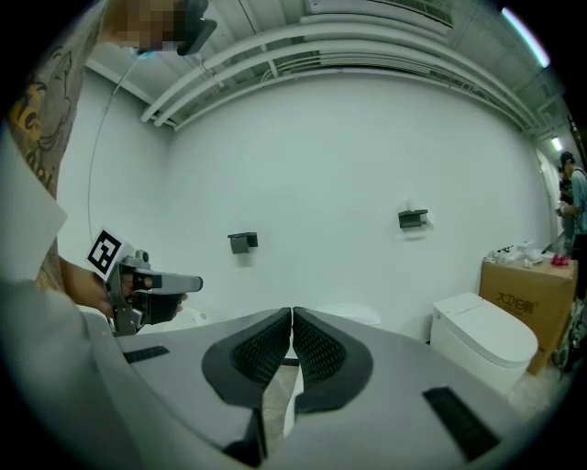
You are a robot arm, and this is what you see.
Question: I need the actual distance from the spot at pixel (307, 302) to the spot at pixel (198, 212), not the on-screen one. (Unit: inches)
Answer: About 46.3 inches

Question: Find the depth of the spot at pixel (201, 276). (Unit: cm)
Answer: About 108.0 centimeters

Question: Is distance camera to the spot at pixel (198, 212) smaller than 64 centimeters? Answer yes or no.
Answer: No

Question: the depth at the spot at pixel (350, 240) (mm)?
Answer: About 843 millimeters

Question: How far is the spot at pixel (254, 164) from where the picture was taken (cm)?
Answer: About 98.3 centimeters

